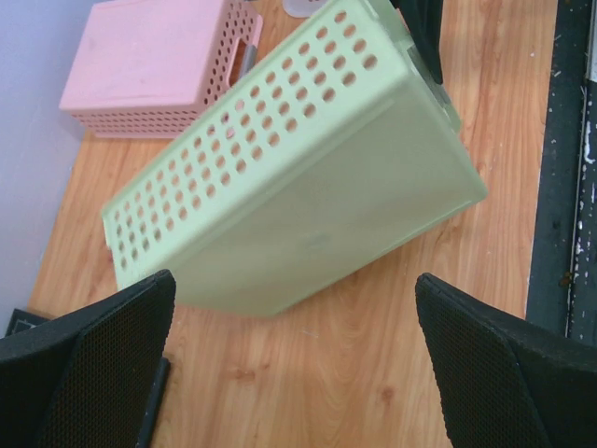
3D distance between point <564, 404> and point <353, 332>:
38.4 centimeters
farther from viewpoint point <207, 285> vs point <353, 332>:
Point <353, 332>
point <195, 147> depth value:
28.4 centimeters
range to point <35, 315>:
60.8 centimeters
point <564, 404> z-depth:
6.6 centimeters
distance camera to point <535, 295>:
39.5 centimeters
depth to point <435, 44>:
29.8 centimeters
